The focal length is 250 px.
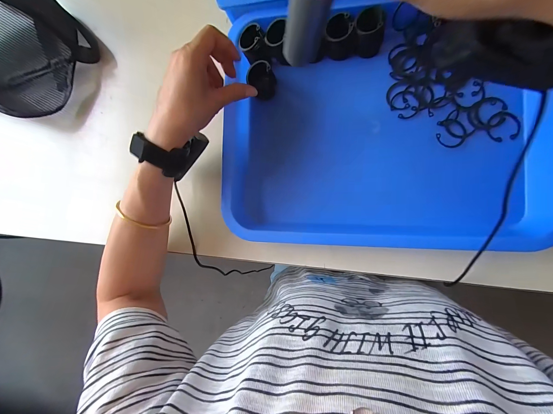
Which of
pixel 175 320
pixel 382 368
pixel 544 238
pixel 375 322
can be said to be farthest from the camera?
pixel 175 320

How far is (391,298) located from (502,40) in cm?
21.6

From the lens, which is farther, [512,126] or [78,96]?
[78,96]

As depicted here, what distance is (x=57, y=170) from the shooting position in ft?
2.26

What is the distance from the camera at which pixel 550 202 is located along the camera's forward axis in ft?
0.88

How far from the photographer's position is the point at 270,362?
20.1 cm

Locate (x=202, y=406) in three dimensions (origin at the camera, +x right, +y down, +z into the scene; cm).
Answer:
(-6.0, 16.2, 20.1)

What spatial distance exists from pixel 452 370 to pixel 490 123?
0.28 metres

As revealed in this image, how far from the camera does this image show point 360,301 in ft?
0.84

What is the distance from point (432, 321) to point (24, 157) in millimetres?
861

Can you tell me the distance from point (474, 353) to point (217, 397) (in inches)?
7.89

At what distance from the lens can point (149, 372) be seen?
229mm

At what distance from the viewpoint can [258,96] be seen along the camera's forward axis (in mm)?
333

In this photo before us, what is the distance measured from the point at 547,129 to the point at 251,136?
13.07 inches

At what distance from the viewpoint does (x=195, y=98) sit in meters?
0.26

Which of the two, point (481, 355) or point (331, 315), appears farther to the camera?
point (331, 315)

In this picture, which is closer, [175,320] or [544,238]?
[544,238]

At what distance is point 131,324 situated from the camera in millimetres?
259

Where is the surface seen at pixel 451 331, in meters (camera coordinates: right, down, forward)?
(0.138, 0.098, 0.195)

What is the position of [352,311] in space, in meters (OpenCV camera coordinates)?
(0.073, 0.100, 0.238)

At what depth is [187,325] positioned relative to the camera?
113.5 cm

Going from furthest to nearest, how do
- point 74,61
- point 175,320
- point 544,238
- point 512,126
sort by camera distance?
point 175,320, point 74,61, point 512,126, point 544,238

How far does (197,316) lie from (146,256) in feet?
3.25
